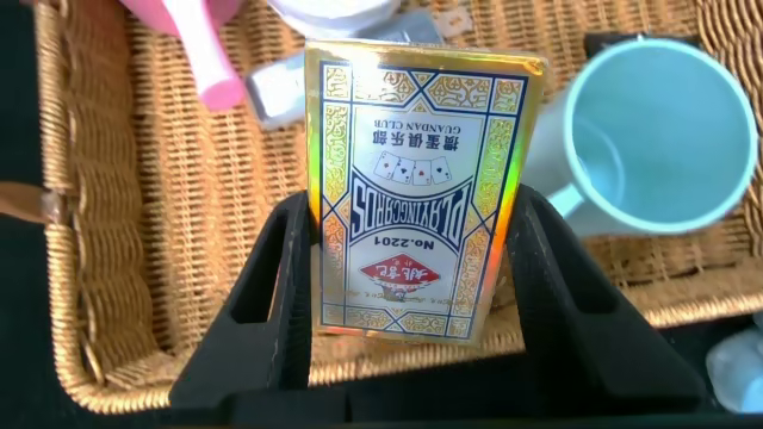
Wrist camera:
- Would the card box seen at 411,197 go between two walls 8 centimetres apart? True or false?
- True.
